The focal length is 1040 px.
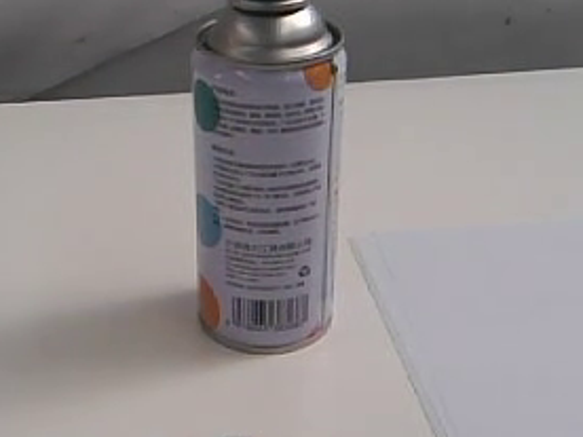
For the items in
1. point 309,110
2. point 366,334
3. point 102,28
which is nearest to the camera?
point 309,110

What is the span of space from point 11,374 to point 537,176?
32.1cm

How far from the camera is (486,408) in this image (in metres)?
0.43

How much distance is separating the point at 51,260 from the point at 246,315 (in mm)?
126

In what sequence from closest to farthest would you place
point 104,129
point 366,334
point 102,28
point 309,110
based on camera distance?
point 309,110 < point 366,334 < point 104,129 < point 102,28

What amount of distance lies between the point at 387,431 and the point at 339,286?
0.344ft

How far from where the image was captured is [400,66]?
2.679 ft

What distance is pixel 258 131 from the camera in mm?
404

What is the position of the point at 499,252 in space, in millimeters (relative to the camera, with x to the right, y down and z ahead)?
(104, 17, 535)

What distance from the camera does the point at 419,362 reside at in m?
0.46

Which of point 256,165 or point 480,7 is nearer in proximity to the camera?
point 256,165

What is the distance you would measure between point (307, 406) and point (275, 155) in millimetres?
105

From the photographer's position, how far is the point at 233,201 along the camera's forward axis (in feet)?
1.39

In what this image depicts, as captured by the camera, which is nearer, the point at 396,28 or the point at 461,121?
the point at 461,121

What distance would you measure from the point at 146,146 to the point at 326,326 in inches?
8.35

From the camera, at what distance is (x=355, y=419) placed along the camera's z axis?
424 mm

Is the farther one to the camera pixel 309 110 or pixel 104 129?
pixel 104 129

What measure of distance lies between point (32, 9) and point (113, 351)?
14.42 inches

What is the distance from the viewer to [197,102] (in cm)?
41.7

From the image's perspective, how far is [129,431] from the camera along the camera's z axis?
0.41 metres

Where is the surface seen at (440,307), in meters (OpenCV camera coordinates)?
(0.069, 0.042, 0.492)

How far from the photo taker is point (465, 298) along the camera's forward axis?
1.639ft

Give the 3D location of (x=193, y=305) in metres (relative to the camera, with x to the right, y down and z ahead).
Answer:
(-0.046, 0.041, 0.489)
